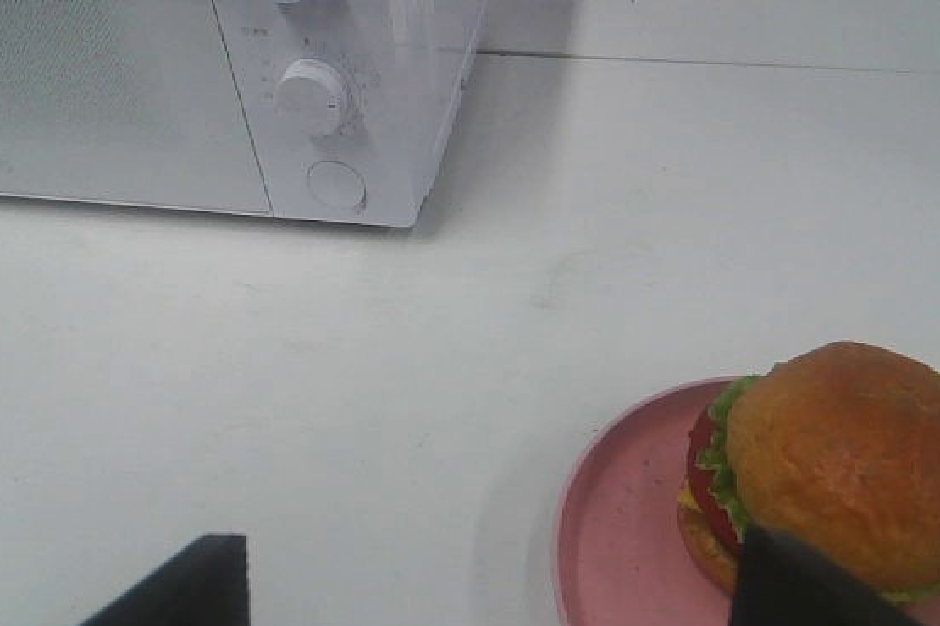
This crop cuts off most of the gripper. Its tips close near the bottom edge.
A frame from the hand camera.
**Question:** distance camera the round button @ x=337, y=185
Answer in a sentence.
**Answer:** The distance from the camera to the round button @ x=337, y=185 comes out to 51.1 cm.

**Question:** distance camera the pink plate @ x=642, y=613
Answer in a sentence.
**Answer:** The distance from the camera to the pink plate comes out to 37.5 cm.

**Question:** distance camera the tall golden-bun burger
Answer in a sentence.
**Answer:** The distance from the camera to the tall golden-bun burger comes out to 29.7 cm.

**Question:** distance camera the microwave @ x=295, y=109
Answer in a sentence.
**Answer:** The distance from the camera to the microwave comes out to 45.5 cm.

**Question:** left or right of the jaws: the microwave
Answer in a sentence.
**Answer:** For alignment with the microwave, the direction of travel is left.

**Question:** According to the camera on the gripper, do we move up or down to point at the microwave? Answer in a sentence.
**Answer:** To point straight at the microwave, the robot's hand shifts in its camera picture up.

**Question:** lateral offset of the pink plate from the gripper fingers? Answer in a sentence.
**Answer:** The horizontal offset in the image from the tool tip to the pink plate is 7.2 cm to the right.

